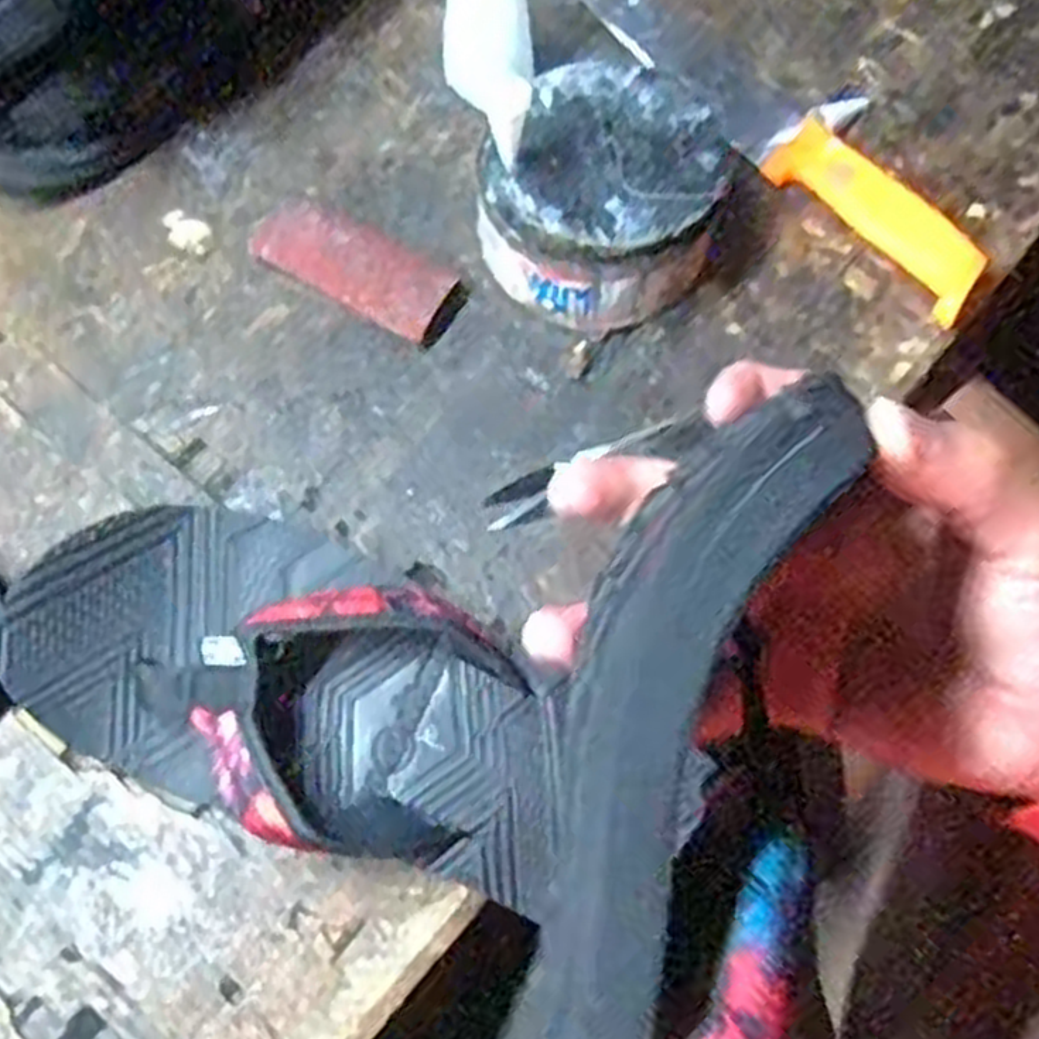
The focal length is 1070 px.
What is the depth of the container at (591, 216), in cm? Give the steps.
Opposite edges: (603, 59), (603, 338)
Real span ≈ 12.0 cm
Span in the image = 338 - 59 = 279 px
Distance from the camera = focal length · real span / span in the image = 1070 · 12.0 / 279 = 46.0 cm
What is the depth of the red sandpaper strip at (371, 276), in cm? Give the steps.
Opposite edges: (265, 218), (453, 320)
Real span ≈ 9.6 cm
Span in the image = √((453 - 265)² + (320 - 218)²) = 214 px
Distance from the camera = focal length · real span / span in the image = 1070 · 9.6 / 214 = 48.0 cm
